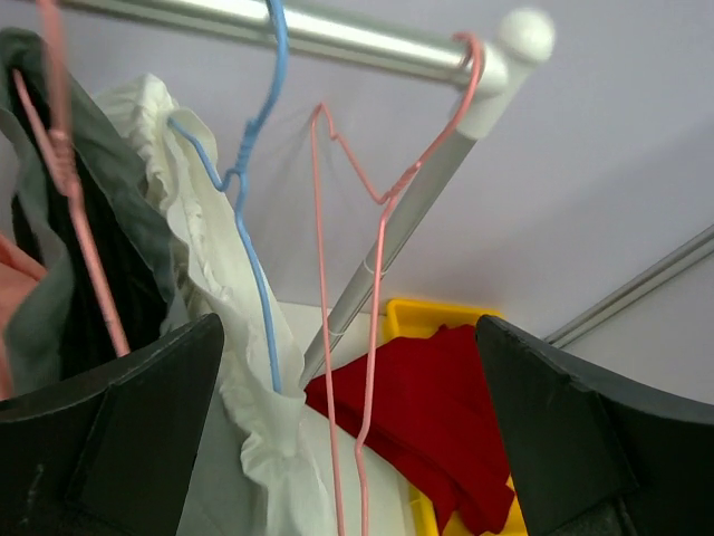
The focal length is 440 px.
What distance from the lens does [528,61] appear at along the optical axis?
0.672 feet

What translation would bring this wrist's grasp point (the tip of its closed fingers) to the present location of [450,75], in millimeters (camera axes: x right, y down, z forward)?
(44, -111, 52)

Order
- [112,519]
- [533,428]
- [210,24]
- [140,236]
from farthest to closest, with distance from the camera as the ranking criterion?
[140,236] → [210,24] → [533,428] → [112,519]

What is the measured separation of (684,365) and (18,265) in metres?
0.886

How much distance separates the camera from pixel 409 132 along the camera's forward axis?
1.577ft

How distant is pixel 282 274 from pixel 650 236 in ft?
1.913

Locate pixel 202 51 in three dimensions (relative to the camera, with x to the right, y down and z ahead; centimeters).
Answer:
(-14.0, -19.7, 38.6)

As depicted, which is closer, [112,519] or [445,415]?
[112,519]

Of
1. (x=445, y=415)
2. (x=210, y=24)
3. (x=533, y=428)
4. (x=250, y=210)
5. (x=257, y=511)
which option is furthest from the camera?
(x=445, y=415)

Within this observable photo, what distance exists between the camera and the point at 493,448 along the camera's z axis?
646 mm

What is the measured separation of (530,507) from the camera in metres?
0.110

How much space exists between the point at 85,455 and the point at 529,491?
101 millimetres

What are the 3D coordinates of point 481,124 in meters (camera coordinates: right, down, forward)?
(0.066, -0.079, 0.232)

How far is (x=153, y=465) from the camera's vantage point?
100 millimetres

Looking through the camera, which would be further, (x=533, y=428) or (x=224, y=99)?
(x=224, y=99)

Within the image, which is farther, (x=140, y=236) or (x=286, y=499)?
(x=140, y=236)

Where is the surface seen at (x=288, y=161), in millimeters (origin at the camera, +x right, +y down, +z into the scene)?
(-80, -126, 495)

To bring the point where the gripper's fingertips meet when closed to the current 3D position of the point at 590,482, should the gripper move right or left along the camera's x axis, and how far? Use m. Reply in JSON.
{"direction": "right", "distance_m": 0.046}

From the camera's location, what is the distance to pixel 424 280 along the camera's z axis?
0.721 metres

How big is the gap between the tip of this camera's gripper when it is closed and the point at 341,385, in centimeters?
48.5

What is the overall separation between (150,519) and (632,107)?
0.577m

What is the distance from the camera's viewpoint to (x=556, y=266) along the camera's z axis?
0.727 meters

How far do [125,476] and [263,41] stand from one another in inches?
5.85

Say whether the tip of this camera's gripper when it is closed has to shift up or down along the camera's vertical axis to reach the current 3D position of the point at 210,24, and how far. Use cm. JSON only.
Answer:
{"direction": "up", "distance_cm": 10.7}

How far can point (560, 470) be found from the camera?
94mm

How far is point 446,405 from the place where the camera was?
2.099ft

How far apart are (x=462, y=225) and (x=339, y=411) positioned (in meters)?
0.316
